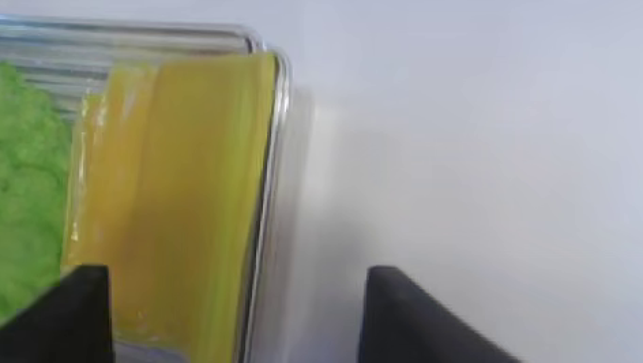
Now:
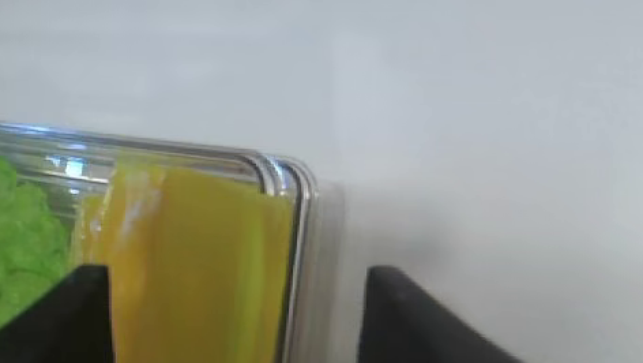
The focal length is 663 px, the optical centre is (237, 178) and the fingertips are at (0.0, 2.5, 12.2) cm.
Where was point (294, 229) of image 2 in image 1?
[271, 116]
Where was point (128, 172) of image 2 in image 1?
[124, 70]
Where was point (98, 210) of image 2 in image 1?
[98, 109]
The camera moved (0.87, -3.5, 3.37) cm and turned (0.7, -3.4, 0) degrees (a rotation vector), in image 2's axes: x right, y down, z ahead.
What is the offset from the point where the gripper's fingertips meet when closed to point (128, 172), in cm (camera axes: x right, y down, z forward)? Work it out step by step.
Match in image 1: (124, 70)
Lens distortion: small
With the camera's turn undone = (124, 70) rotated by (-0.7, 3.4, 0) degrees = (164, 79)
Shift in y = 79 - 172 = -93 px
Pixels from centre = 79 - 178 = -99 px
Depth = (focal length * move down - pixels from centre * move ahead) / shift = (663 * (-3.5) - (-99) * 3.37) / (-93) = (-2320.5 - (-333.63)) / (-93) = -1986.87 / (-93) = 21.4 cm
Right of the camera = (x - centre x) * depth / focal length = (128 - 237) * 21.4 / 663 = -3.5 cm
Down from the camera = (y - centre y) * depth / focal length = (172 - 178) * 21.4 / 663 = -0.2 cm
Offset = (right, down, depth) - fingertips = (-3.5, -0.2, 21.4) - (0.0, 2.5, 12.2) = (-3.5, -2.7, 9.2) cm
Would closing now pinch that exact spot? no
